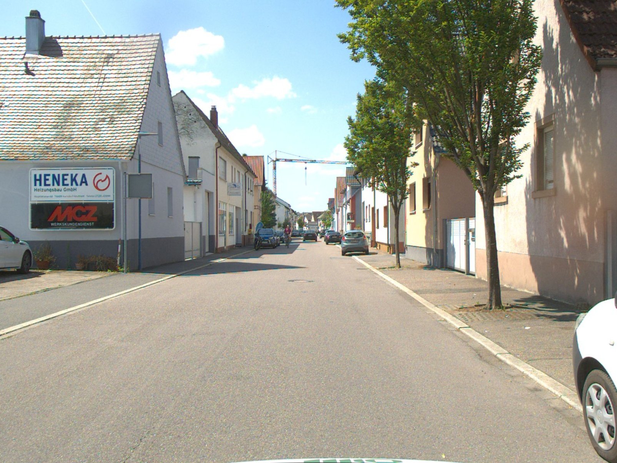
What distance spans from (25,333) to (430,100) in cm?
817

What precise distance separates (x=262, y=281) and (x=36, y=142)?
1125cm

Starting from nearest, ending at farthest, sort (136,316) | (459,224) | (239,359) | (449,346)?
(239,359), (449,346), (136,316), (459,224)

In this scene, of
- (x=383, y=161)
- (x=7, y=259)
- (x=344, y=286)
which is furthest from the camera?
(x=383, y=161)

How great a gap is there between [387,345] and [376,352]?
0.54 meters

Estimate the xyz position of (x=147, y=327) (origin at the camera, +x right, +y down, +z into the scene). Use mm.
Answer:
(-2538, 1445, 9899)

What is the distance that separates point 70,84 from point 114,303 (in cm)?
1475

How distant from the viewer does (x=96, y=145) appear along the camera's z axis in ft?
76.1

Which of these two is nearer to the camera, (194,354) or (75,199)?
(194,354)

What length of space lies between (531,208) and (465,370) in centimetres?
824

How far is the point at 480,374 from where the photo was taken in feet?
22.0

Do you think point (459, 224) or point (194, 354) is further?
point (459, 224)

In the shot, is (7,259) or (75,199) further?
(75,199)

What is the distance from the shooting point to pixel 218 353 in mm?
7703

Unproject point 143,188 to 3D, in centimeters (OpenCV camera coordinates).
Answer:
(-571, -141, 2170)

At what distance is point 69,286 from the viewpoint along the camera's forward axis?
17242 mm

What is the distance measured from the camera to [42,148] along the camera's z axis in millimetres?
23208

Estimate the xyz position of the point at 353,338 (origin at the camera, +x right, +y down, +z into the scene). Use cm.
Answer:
(64, 144, 877)

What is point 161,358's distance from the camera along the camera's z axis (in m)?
7.51

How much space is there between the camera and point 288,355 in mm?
7586

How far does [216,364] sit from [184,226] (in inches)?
964

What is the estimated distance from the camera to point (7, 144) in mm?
23513

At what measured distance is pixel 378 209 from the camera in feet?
150
